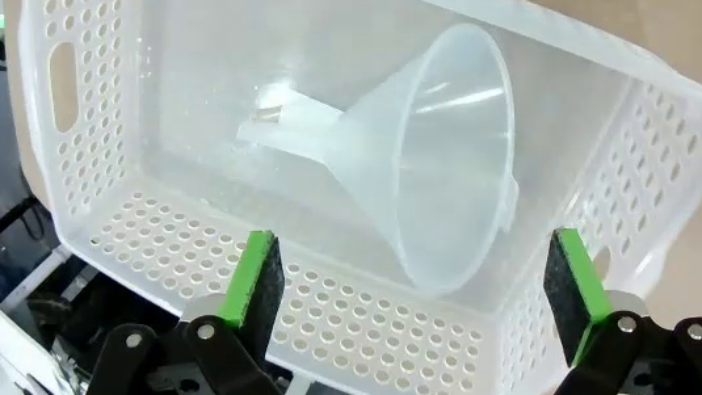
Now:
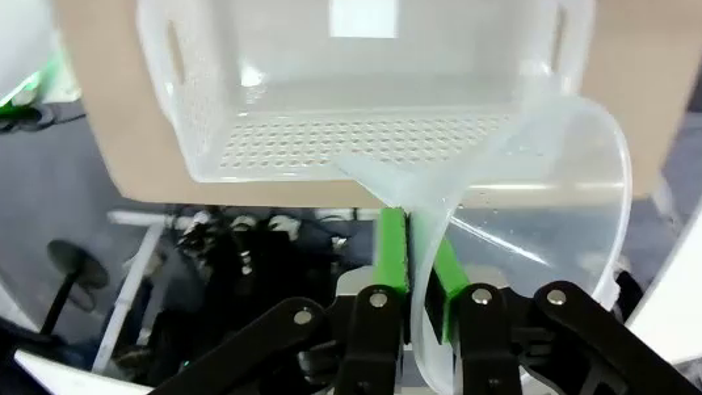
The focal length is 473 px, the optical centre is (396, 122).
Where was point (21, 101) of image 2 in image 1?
out of view
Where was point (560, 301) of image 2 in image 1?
on the gripper
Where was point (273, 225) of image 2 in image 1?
hidden
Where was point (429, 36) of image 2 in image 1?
[404, 197]
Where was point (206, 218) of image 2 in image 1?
hidden
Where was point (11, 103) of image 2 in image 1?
out of view
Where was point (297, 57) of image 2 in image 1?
[226, 147]
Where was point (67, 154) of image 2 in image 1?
hidden
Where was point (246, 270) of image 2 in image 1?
hidden
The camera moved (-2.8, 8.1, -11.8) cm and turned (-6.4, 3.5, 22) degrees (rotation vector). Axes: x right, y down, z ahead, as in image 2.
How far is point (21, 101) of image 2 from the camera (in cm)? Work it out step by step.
Match in image 1: out of view, so can't triangulate
Depth by eye ≈ 51.1 cm
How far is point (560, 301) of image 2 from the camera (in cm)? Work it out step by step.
Match in image 1: it moves with the camera, so can't triangulate
Depth by eye ≈ 10.0 cm
